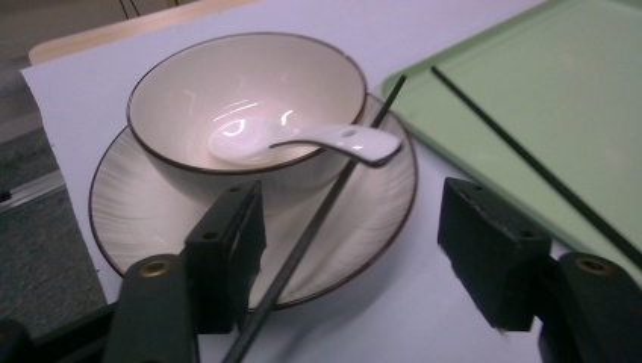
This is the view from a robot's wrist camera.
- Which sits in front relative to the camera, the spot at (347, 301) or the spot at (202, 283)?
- the spot at (202, 283)
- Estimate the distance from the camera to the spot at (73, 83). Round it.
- 30 centimetres
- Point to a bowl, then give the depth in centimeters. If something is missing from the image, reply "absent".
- (243, 99), 21 centimetres
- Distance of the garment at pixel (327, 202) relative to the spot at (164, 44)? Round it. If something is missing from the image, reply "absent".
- absent
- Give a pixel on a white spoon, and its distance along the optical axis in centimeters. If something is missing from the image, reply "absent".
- (303, 139), 14 centimetres
